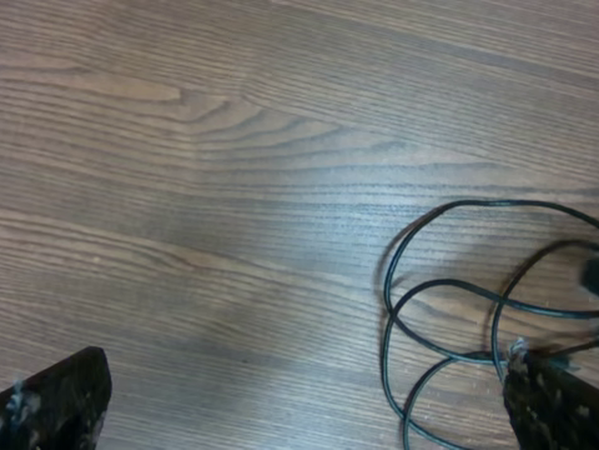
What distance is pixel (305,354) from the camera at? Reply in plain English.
From the lens, pixel (305,354) is about 32.2 cm away.
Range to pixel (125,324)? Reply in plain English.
Along the camera's viewing axis, pixel (125,324) is 31.7 cm out.
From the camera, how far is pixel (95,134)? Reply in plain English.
The distance from the camera to pixel (95,134) is 32.2 cm.
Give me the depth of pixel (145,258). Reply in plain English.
In this image, the depth of pixel (145,258) is roughly 31.9 cm.
